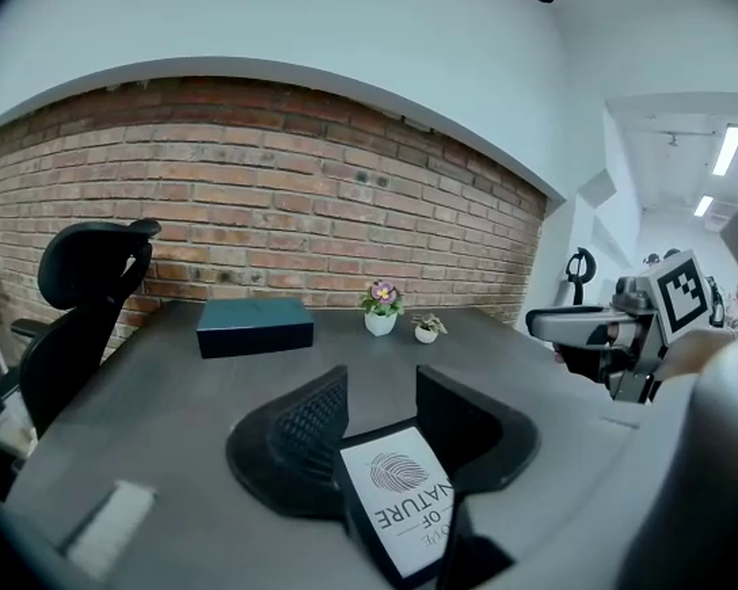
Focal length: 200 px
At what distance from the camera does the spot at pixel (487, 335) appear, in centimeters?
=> around 63.3 cm
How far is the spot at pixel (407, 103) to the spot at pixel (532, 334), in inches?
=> around 24.5 in
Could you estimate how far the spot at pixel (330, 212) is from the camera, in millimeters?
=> around 577 mm
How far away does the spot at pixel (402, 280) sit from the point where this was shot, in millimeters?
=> around 741 mm
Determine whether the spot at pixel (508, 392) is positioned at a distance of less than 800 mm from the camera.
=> yes
